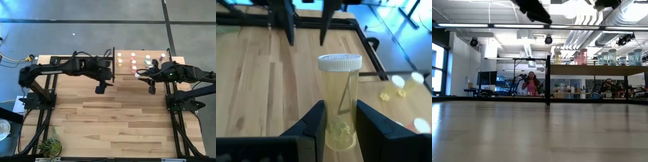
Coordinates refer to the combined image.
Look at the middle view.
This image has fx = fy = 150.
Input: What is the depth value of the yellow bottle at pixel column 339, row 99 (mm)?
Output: Depth: 90 millimeters.
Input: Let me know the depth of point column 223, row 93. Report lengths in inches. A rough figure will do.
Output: Maybe 17 inches.
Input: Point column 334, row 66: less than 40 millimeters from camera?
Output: no
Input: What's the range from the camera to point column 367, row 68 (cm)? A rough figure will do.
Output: Looks like 59 centimeters.
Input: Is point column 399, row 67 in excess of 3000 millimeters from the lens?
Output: no
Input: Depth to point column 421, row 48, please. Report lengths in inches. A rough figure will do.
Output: About 90 inches.
